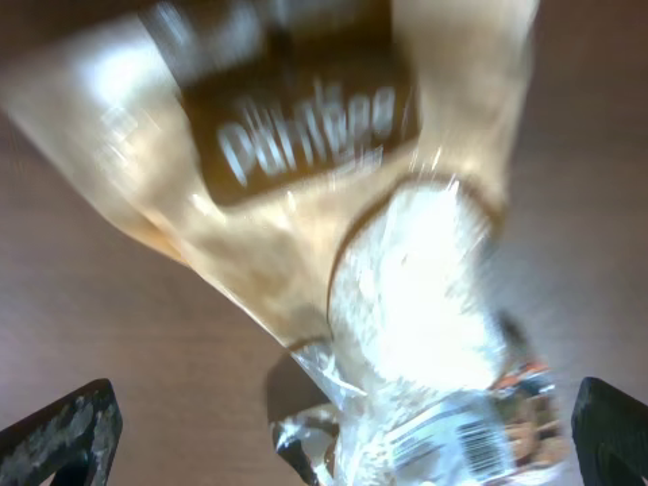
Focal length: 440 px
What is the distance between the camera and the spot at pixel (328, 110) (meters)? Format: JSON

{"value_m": 0.129}

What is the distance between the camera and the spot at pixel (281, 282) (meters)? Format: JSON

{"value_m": 0.138}

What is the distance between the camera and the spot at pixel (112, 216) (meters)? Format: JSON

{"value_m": 0.144}

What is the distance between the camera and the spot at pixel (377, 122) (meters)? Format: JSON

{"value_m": 0.129}

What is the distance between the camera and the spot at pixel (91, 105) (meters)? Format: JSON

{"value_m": 0.133}

